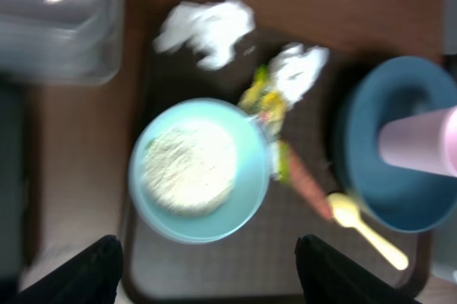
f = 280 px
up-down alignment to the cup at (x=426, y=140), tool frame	down by 4.0 centimeters
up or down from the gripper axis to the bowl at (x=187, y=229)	down
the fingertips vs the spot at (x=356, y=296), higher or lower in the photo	higher
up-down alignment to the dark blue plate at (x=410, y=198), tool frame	down by 13.4 centimeters
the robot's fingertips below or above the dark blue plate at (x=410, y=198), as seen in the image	below
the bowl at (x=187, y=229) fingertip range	15.2 centimeters
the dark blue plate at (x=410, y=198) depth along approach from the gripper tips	21.9 centimeters
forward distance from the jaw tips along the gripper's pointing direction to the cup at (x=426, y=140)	18.8 centimeters
